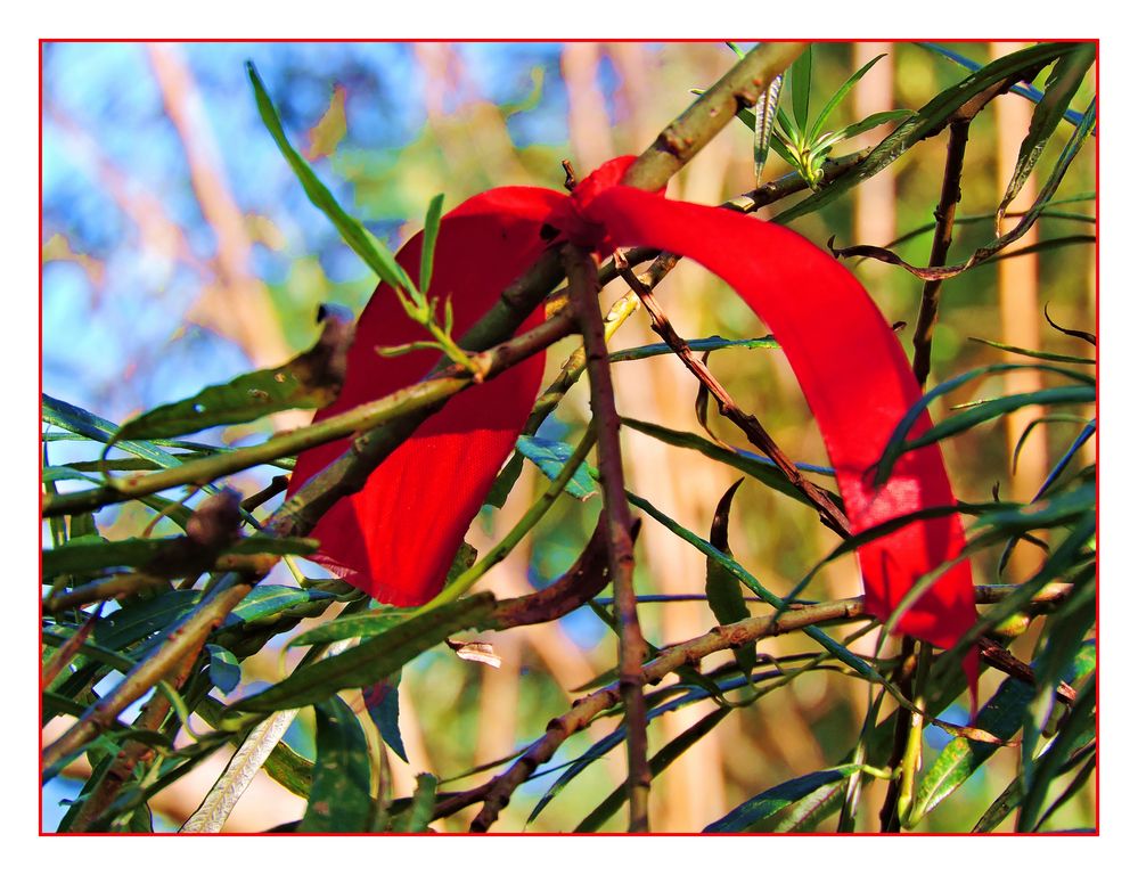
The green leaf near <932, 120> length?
around 101 millimetres
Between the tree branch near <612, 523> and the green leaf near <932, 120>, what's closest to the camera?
the tree branch
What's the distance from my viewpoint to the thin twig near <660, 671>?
around 424 millimetres
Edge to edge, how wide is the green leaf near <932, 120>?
around 8 millimetres
